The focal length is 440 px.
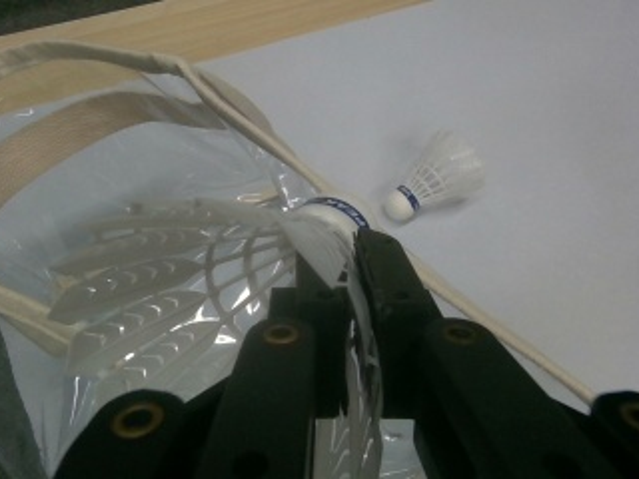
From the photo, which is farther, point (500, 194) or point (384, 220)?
point (500, 194)

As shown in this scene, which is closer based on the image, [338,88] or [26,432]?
[26,432]

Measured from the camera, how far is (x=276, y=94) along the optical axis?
15.46 inches

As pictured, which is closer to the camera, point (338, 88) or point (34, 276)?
point (34, 276)

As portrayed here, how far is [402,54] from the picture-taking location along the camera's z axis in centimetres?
44.1

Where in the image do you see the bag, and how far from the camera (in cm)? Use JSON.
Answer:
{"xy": [28, 158], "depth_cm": 23.0}

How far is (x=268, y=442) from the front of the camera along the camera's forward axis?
5.2 cm

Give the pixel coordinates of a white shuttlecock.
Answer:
[168, 278]

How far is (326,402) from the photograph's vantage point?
82 mm

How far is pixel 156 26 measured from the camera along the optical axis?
40.9cm

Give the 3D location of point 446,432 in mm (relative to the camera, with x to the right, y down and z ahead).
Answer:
(18, 28, 62)

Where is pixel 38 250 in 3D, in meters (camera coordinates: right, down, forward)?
(-0.204, 0.008, 0.304)

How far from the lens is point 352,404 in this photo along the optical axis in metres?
0.09

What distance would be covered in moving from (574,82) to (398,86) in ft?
0.69

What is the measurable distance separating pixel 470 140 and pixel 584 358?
0.22 meters

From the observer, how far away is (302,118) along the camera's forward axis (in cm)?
39.1

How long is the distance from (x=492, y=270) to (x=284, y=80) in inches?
9.94

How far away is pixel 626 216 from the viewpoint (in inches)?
17.21

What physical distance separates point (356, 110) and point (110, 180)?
22.4 cm
